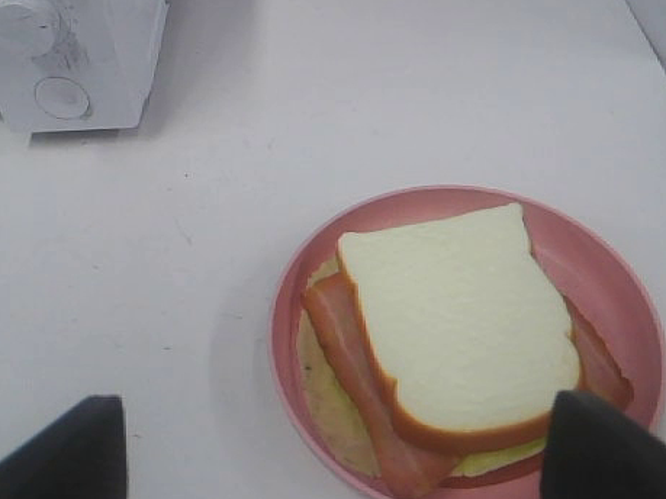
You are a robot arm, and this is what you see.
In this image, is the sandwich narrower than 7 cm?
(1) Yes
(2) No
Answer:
(2)
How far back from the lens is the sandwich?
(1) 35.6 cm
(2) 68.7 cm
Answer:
(1)
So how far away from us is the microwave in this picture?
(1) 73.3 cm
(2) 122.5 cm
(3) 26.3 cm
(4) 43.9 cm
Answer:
(4)
